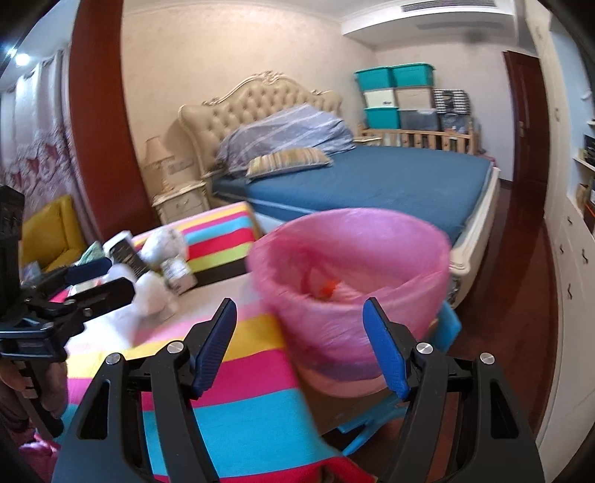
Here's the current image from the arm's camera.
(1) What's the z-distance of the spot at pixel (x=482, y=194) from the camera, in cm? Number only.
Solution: 90.0
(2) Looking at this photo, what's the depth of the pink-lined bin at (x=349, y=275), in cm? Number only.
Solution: 39.3
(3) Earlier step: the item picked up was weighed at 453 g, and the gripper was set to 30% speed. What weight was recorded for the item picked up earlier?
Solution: The recorded weight was 453 g.
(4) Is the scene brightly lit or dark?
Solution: Brightly lit
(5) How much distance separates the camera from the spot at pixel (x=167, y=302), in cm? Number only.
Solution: 24.2
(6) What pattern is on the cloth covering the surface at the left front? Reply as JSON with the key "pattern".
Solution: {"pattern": "multicoloured stripes"}
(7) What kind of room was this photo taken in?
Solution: It was taken in a bedroom.
